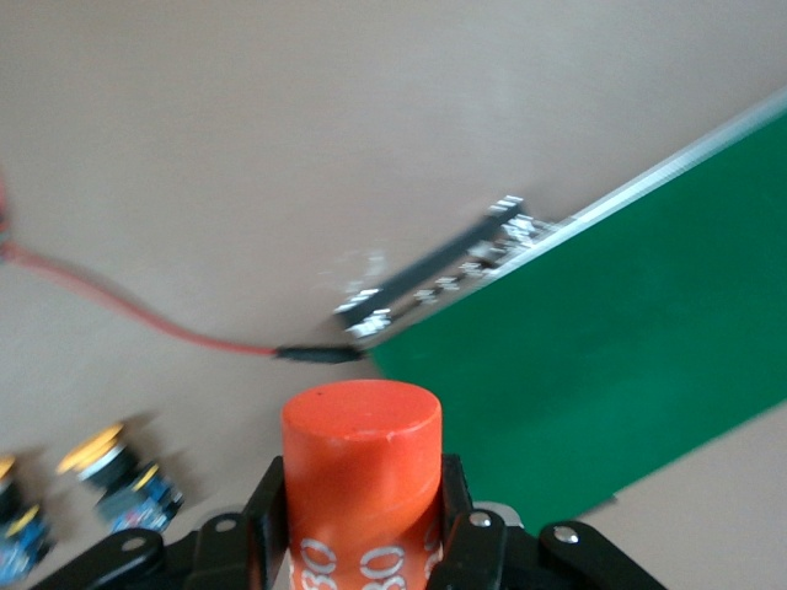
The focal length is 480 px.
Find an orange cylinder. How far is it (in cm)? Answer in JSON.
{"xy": [362, 439], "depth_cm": 11.9}
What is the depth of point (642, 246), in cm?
24.7
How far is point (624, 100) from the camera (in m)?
0.302
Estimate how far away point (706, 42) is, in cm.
29.7
